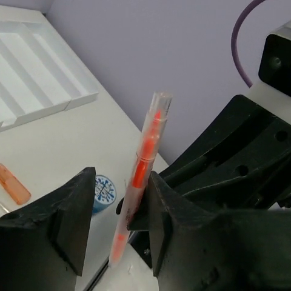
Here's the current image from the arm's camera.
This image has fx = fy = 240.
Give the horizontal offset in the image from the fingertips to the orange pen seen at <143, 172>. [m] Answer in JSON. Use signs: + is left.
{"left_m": -0.014}
